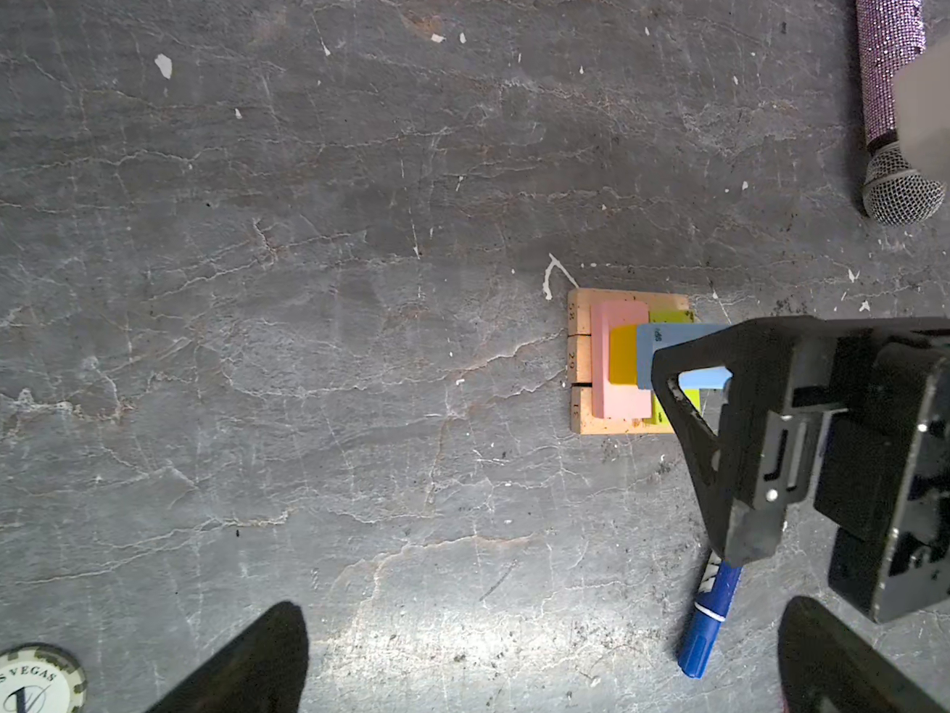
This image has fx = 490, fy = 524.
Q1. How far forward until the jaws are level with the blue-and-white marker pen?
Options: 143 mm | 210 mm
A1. 143 mm

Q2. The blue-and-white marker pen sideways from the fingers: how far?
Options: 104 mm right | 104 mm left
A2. 104 mm right

